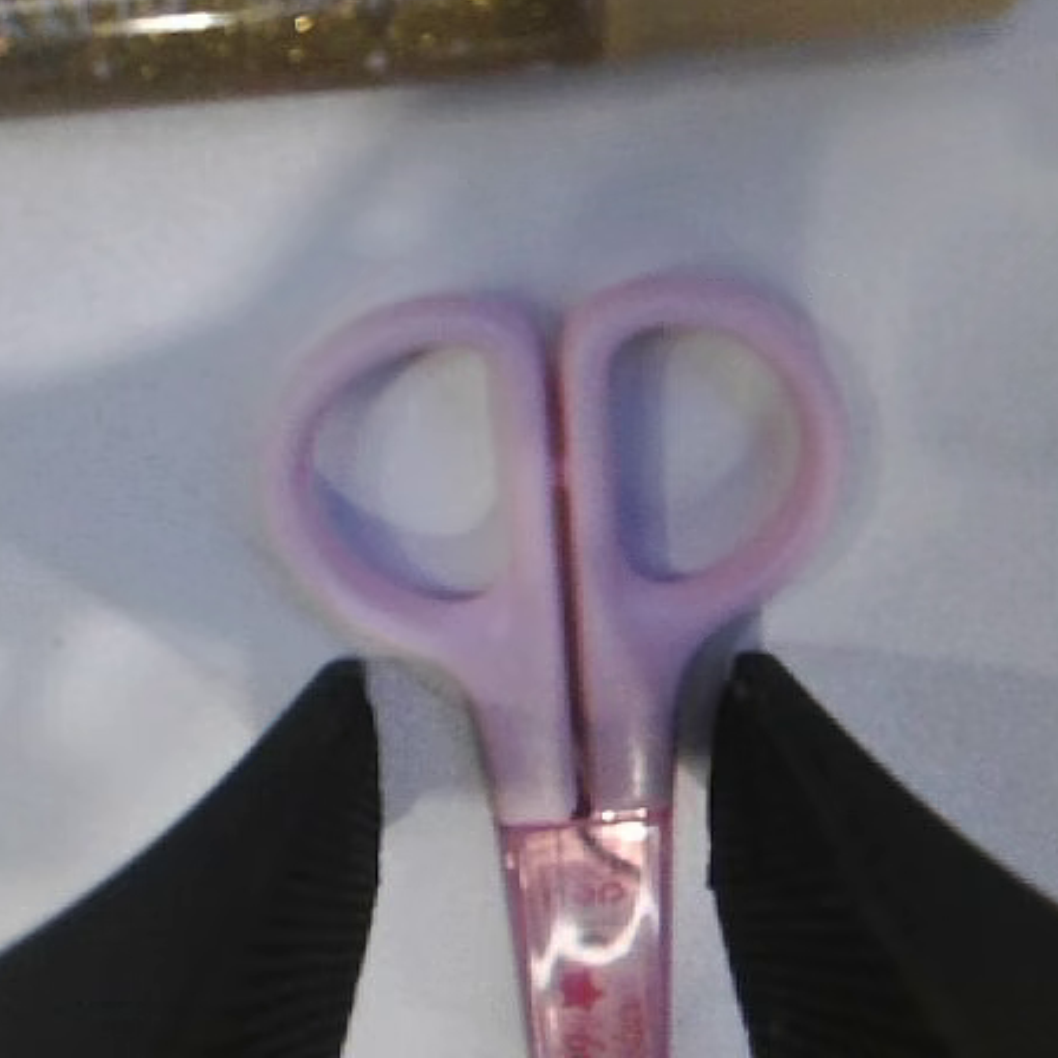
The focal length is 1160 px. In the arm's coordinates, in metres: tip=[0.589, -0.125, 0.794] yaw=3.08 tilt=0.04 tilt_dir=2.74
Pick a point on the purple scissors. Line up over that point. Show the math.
Purple scissors: pixel (558, 518)
Spot straight below the gripper: (538, 689)
Error right in the image ≈ 0.002 m
Error up in the image ≈ 0.022 m
Image right, in the arm's axes = (cos(yaw), sin(yaw)) = (cos(3.08), sin(3.08)) = (-0.998, 0.062)
Image up, in the arm's axes = (-sin(yaw), cos(yaw)) = (-0.062, -0.998)
Move = error right * image right + error up * image up = 0.002 * (-0.998, 0.062) + 0.022 * (-0.062, -0.998) = (-0.003, -0.022) m
New position = tip + move = (0.589, -0.125) + (-0.003, -0.022) = (0.586, -0.147) m
Distance to move = sqrt((-0.003)^2 + (-0.022)^2) = 0.022 m
Lined up before the move (within 0.02 m)? 0.022 >= 0.02, so no
